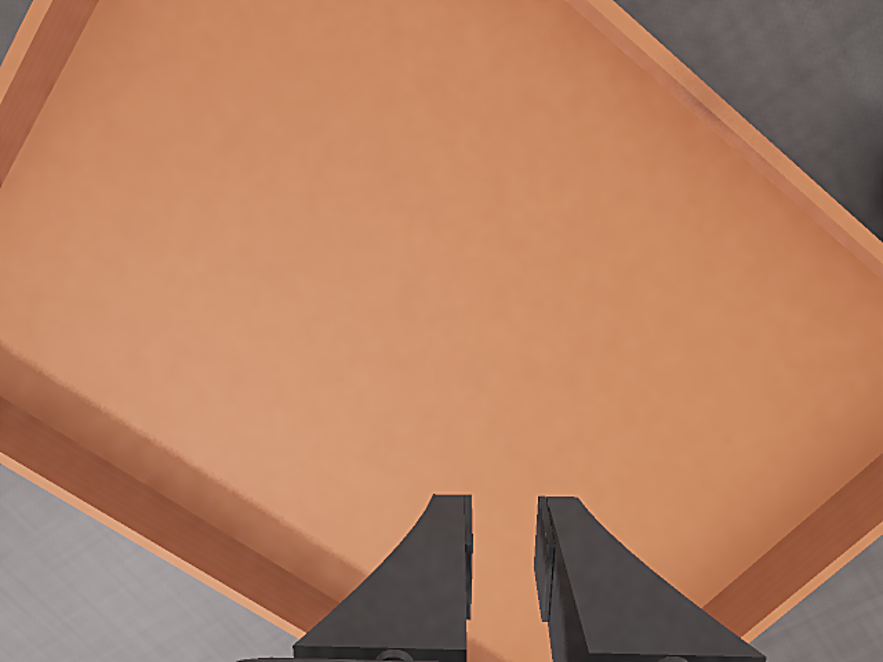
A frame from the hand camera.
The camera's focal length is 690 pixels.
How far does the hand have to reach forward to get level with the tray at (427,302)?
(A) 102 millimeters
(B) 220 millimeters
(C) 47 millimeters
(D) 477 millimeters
A
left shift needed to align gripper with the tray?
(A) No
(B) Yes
B
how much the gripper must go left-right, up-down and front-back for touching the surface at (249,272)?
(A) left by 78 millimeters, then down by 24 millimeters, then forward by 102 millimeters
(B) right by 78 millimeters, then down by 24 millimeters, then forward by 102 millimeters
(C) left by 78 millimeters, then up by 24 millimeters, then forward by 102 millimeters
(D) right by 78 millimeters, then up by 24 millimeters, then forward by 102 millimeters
C
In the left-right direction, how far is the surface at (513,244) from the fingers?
Right by 8 millimeters
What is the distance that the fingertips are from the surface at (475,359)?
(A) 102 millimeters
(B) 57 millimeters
A
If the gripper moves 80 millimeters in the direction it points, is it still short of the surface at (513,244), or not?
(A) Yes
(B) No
A
